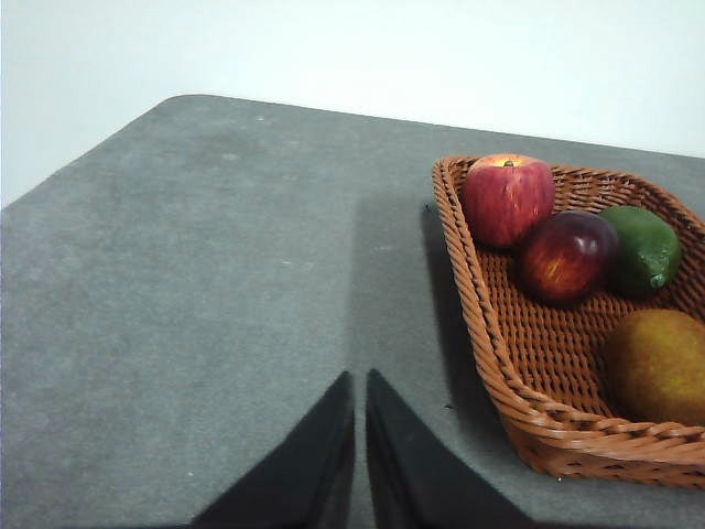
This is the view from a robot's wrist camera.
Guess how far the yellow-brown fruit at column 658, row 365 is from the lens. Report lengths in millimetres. Depth: 241 millimetres.
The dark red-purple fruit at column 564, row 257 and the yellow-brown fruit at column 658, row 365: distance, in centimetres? Approximately 9.5 centimetres.
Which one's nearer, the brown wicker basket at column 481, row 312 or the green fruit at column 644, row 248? the brown wicker basket
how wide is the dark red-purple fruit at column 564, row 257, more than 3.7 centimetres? yes
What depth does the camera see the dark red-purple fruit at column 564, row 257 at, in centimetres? Roughly 31.8 centimetres.
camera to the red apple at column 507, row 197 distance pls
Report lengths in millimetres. Depth: 361 millimetres.
